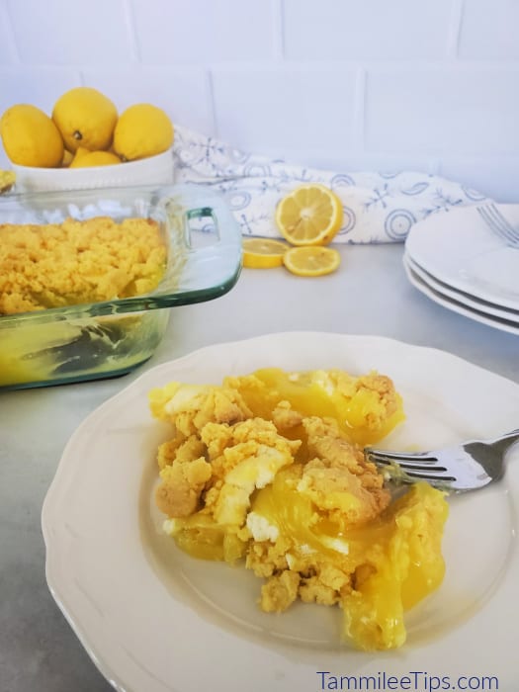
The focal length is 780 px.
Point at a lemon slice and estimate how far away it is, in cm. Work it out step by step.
Position in the image: (309, 215)
Opposite edges: (277, 224), (341, 205)
Size in pixels = sqrt((341 - 277)**2 + (224 - 205)**2) = 67 px
Actual size ~ 6.4 cm
Depth = focal length * actual size / size in pixels = 780 * 6.4 / 67 = 74.5 cm
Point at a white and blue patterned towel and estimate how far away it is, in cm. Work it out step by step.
Position in the image: (277, 179)
Opposite edges: (176, 167), (481, 200)
Size in pixels = sqrt((481 - 176)**2 + (200 - 167)**2) = 307 px
Actual size ~ 30.2 cm
Depth = focal length * actual size / size in pixels = 780 * 30.2 / 307 = 76.7 cm
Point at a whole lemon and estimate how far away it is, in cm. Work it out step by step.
Position in the image: (85, 119)
Opposite edges: (64, 93), (108, 146)
Size in pixels = sqrt((108 - 64)**2 + (146 - 93)**2) = 69 px
Actual size ~ 6.3 cm
Depth = focal length * actual size / size in pixels = 780 * 6.3 / 69 = 71.2 cm
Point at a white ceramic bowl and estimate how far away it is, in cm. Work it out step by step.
Position in the image: (96, 175)
Opposite edges: (17, 183), (171, 169)
Size in pixels = sqrt((171 - 17)**2 + (183 - 169)**2) = 155 px
Actual size ~ 14.3 cm
Depth = focal length * actual size / size in pixels = 780 * 14.3 / 155 = 72.0 cm
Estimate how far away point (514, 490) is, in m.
0.475
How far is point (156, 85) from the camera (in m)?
0.790
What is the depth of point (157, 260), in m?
0.596
